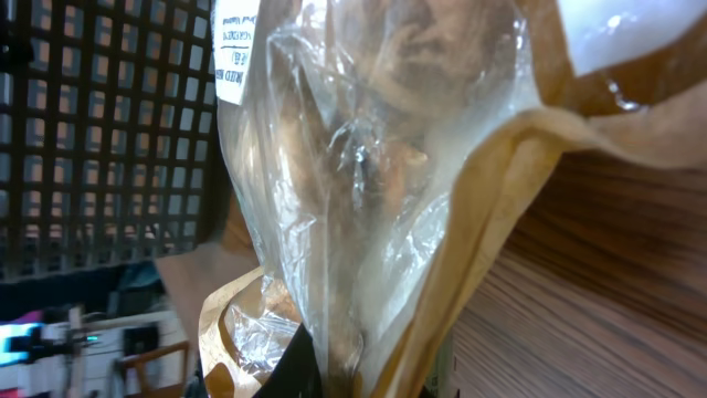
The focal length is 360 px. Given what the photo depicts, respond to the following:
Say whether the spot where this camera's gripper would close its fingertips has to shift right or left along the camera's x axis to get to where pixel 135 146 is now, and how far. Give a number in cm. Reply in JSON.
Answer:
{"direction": "left", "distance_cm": 24.4}

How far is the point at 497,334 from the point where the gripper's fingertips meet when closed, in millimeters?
145

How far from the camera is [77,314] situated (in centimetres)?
273.4

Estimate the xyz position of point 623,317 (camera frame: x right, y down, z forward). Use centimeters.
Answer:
(12.3, 5.4, 16.0)

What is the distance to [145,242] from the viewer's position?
1.477 feet

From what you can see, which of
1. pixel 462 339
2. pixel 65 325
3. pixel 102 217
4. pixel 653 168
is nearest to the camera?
pixel 653 168

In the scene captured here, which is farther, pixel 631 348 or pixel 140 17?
pixel 140 17

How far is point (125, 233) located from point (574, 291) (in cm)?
46.0

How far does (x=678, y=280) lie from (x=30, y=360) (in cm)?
351.4

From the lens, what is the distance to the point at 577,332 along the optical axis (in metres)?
0.174

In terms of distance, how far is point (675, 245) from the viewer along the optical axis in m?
0.148

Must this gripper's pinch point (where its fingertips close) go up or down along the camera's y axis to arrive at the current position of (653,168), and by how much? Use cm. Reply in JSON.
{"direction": "up", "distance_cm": 4.7}

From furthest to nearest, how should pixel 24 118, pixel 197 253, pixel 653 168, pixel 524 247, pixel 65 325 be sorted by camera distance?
pixel 65 325 > pixel 197 253 > pixel 24 118 > pixel 524 247 > pixel 653 168

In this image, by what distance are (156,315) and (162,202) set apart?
305.9 centimetres

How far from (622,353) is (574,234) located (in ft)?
0.182

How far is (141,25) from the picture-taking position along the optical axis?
0.369 metres

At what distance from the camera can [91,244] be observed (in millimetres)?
409

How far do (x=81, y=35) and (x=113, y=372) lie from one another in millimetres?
2706

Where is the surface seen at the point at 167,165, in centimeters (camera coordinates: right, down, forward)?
(-22.2, -3.9, 43.3)

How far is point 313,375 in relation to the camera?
62mm

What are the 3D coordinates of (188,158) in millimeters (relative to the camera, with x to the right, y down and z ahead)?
(-203, -49, 448)

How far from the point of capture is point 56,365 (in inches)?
100.62

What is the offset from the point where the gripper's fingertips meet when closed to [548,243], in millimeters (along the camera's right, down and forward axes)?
(104, -11, 91)

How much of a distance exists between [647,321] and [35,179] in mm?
491

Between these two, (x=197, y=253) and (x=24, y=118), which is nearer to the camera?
(x=24, y=118)

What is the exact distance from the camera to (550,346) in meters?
0.183

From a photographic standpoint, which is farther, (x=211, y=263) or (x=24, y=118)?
(x=211, y=263)
